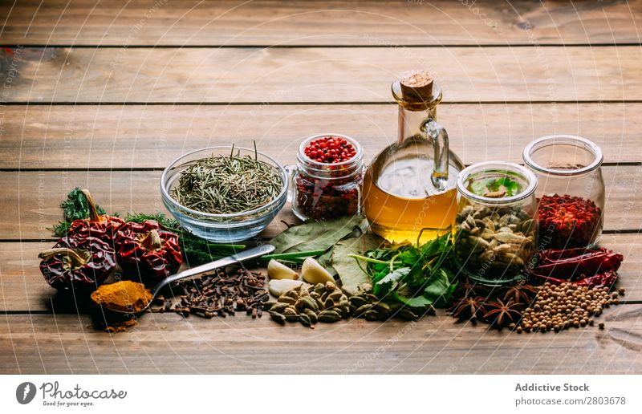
Please report the distance between the lens and the small glass jar at <496, 222>. Report lengths in feet. Just the number. Answer: 3.8
Find the distance between the metal spoon at <204, 269> and the camera. Report lengths in feet. Just the number. Answer: 3.9
What's the camera depth reading for the glass oil bottle at <414, 169>? Report lengths in feet. Just the number. Answer: 4.0
